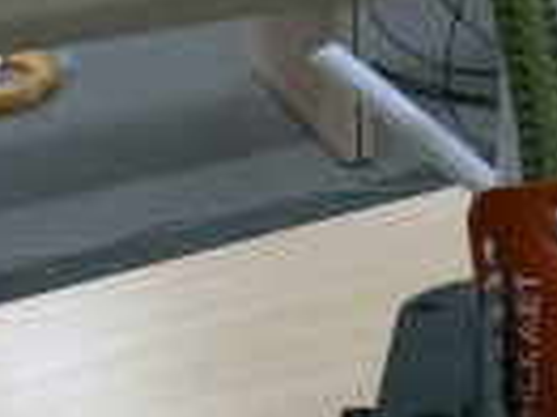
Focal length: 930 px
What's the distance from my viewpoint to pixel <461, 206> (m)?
0.465 meters from the camera.
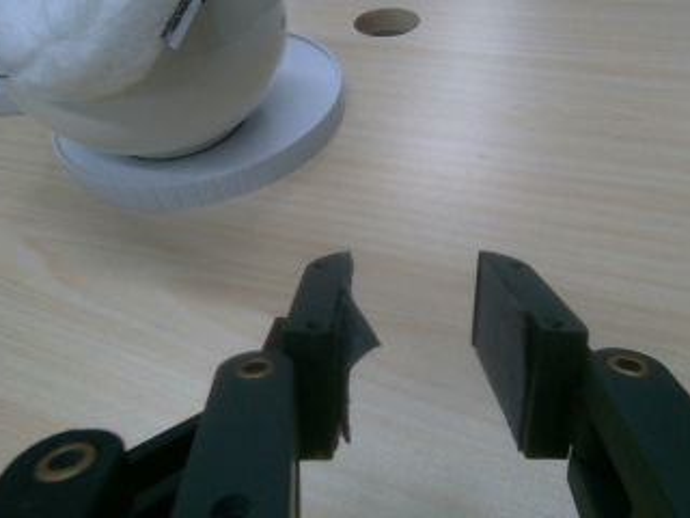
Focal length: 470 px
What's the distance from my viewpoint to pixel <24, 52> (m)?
0.164 meters from the camera.
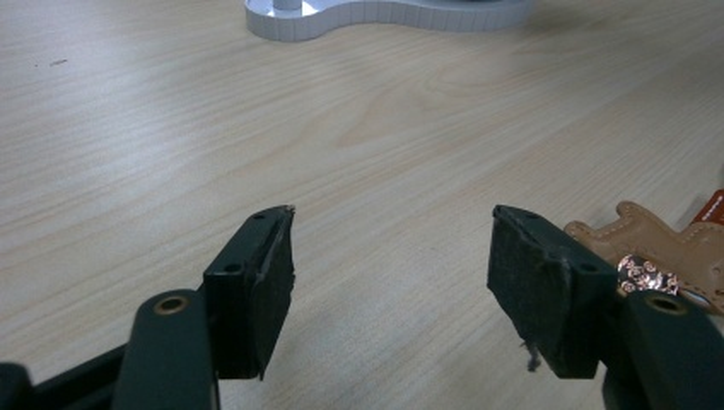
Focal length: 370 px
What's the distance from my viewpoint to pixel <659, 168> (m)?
0.183 meters from the camera.
